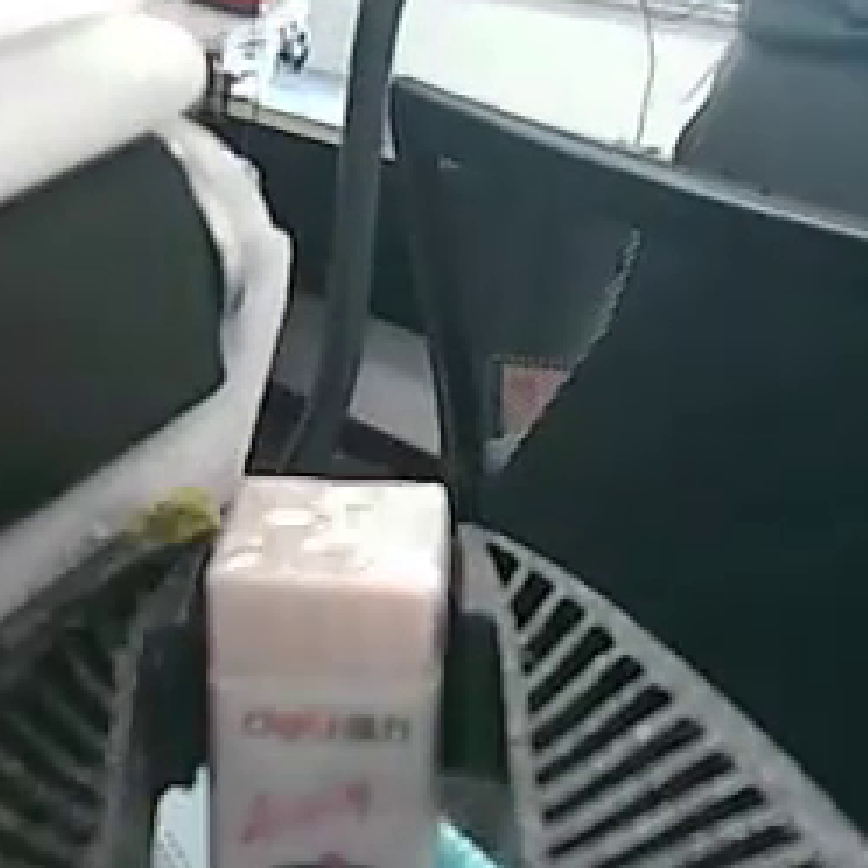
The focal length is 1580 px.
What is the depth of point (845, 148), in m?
0.861
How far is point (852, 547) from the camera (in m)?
0.729
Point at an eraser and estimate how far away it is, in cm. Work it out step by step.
Pixel: (327, 862)
Endpoints: (211, 814), (435, 824)
Size in pixels = sqrt((435 - 211)^2 + (824 - 814)^2) = 224 px
True size ≈ 1.8 cm
Distance = focal length * true size / size in pixels = 1580 * 1.8 / 224 = 12.7 cm
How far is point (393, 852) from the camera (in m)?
0.130
